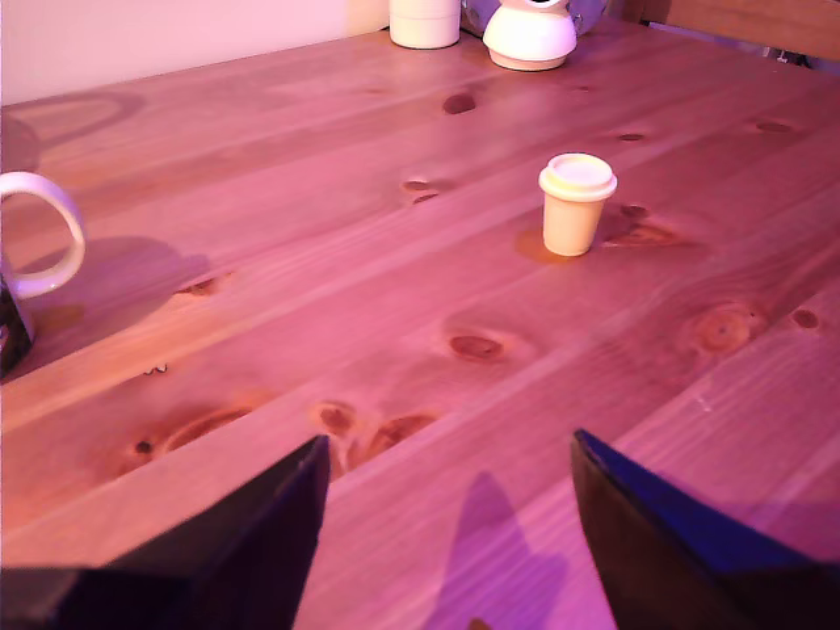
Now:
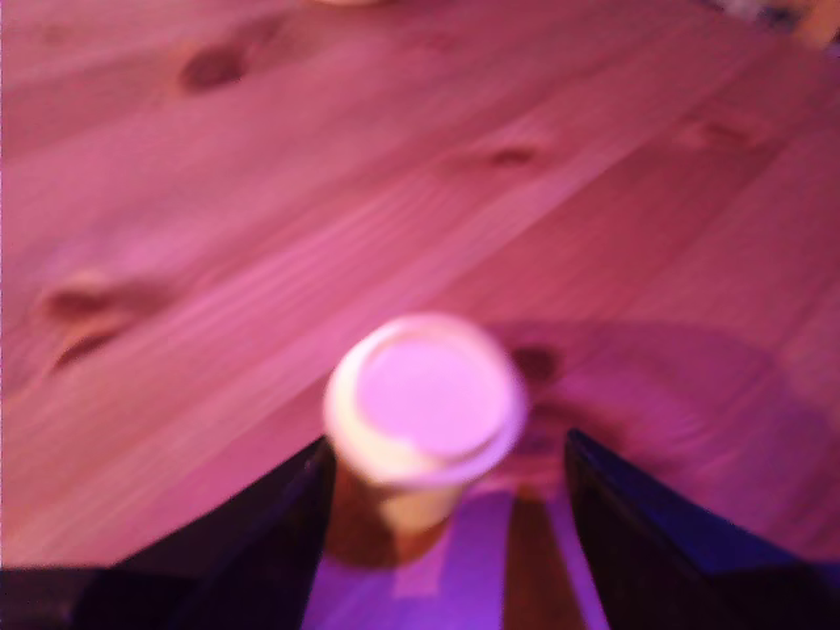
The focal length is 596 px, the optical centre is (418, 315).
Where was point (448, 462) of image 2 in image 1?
[586, 189]
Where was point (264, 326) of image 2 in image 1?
[498, 195]
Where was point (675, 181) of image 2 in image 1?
[732, 148]
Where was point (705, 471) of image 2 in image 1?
[718, 248]
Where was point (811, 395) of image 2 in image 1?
[790, 229]
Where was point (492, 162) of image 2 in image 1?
[617, 139]
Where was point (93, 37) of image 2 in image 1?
[395, 92]
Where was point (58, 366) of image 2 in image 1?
[414, 203]
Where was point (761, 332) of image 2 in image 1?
[768, 207]
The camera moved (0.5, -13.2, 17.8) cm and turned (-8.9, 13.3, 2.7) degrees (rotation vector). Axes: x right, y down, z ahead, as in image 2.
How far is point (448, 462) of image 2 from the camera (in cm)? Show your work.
In image 1: (586, 189)
Lens distortion: small
Corrected for the turn = (586, 189) rotated by (8.9, -13.3, -2.7) degrees = (439, 90)
Parallax in y = 90 - 462 = -372 px
Pixels from centre = 90 - 315 = -225 px
Depth = (focal length × move down - pixels from centre × move ahead) / parallax = (596 × (-13.2) - (-225) × 17.8) / (-372) = (-7867.2 - (-4005)) / (-372) = -3862.2 / (-372) = 10.4 cm
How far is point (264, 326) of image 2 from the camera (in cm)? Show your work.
In image 1: (498, 195)
Lens distortion: small
Corrected for the turn = (498, 195) rotated by (8.9, -13.3, -2.7) degrees = (351, 94)
Parallax in y = 94 - 326 = -232 px
Pixels from centre = 94 - 315 = -221 px
Depth = (focal length × move down - pixels from centre × move ahead) / parallax = (596 × (-13.2) - (-221) × 17.8) / (-232) = (-7867.2 - (-3933.8)) / (-232) = -3933.4 / (-232) = 17.0 cm
